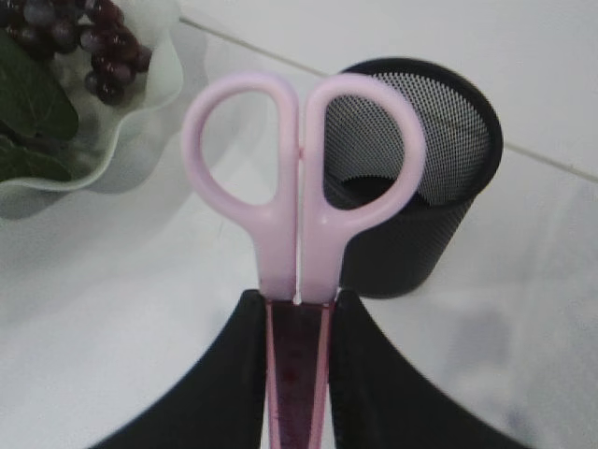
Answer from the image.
- Would the surface at x=361, y=119 be farther from the viewpoint than the surface at x=365, y=242?
- Yes.
- depth of the surface at x=61, y=195
In millimetres, please.
- Approximately 303 millimetres.
- The surface at x=551, y=336 closer than the surface at x=59, y=52?
- Yes.
- Of the surface at x=190, y=362 and the surface at x=280, y=195, which sits deeper in the scene?
- The surface at x=190, y=362.
